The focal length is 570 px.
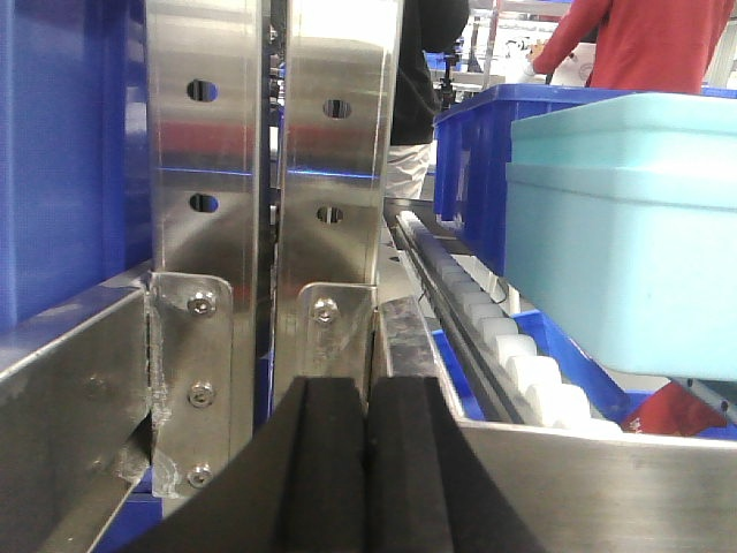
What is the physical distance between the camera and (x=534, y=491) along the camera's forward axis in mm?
171

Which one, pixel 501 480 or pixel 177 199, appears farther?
pixel 177 199

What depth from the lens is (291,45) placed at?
9.27 inches

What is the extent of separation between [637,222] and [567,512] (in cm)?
14.4

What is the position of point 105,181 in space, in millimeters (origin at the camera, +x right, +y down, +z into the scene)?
(-127, -35, 291)

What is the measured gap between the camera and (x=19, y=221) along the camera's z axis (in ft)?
0.735

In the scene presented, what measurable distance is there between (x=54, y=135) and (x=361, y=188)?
0.131 metres

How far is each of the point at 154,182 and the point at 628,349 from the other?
235 mm

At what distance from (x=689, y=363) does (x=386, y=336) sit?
15.5cm

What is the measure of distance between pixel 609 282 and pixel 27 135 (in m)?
0.262

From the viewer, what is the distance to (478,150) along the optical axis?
56.5cm

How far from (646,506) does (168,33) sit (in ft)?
0.789

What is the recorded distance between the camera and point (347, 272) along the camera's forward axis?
269 mm

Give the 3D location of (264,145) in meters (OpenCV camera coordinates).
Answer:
(-0.042, -0.048, 0.261)

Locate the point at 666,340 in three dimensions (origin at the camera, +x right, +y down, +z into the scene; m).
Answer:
(0.149, 0.043, 0.275)

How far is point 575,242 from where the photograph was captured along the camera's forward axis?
0.317 meters

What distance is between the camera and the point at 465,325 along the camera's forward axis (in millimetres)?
410

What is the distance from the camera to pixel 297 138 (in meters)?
0.252

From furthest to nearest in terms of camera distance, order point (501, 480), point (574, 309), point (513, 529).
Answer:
1. point (574, 309)
2. point (501, 480)
3. point (513, 529)

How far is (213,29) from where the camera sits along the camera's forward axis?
0.229 meters

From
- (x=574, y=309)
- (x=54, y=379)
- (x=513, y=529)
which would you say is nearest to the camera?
(x=513, y=529)

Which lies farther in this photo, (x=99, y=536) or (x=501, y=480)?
(x=99, y=536)

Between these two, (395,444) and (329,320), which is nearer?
(395,444)
